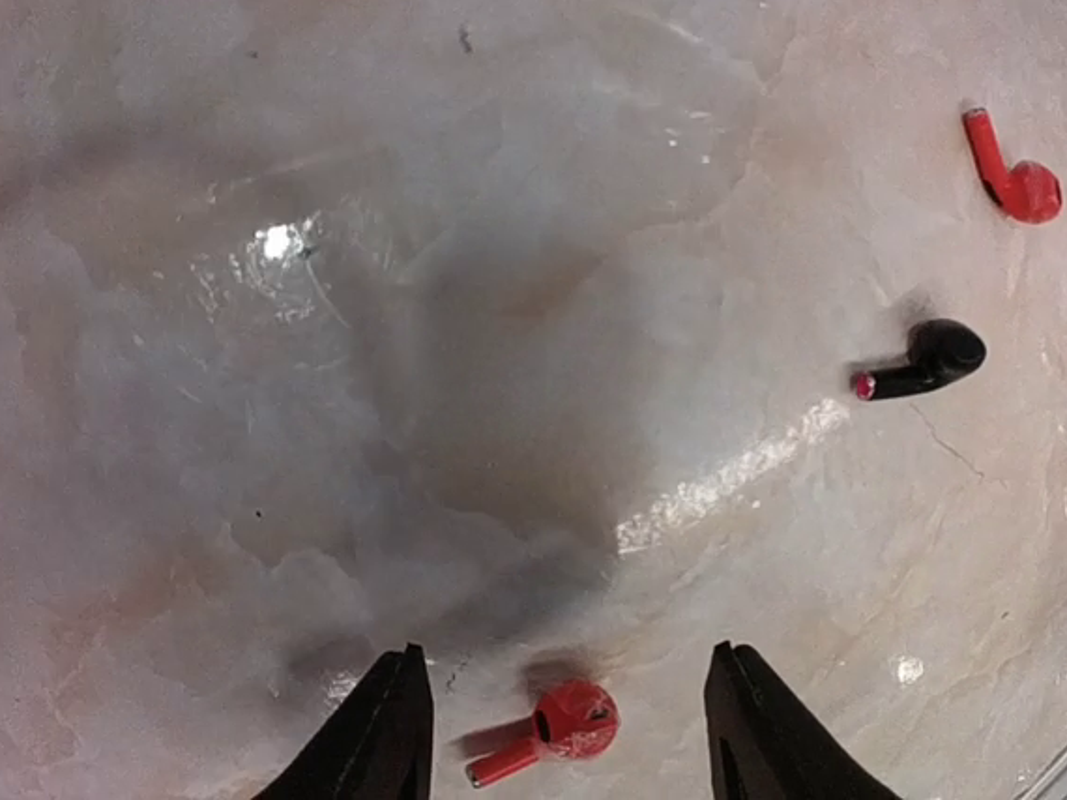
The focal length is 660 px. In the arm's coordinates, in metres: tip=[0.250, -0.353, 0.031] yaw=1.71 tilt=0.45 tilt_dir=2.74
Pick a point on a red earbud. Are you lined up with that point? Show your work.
Red earbud: at (1026, 190)
Where the gripper would land: (535, 612)
Error right in the picture: about 0.119 m
Error up in the picture: about 0.083 m
Picture right, in the arm's axes = (cos(yaw), sin(yaw)) = (cos(1.71), sin(1.71)) = (-0.139, 0.990)
Picture up, in the arm's axes = (-sin(yaw), cos(yaw)) = (-0.990, -0.139)
Move = error right * picture right + error up * picture up = 0.119 * (-0.139, 0.990) + 0.083 * (-0.990, -0.139) = (-0.099, 0.106) m
New position = tip + move = (0.250, -0.353) + (-0.099, 0.106) = (0.151, -0.247) m
Distance to move = sqrt((-0.099)^2 + 0.106^2) = 0.145 m
Lined up (within 0.02 m)? 0.145 >= 0.02, so no
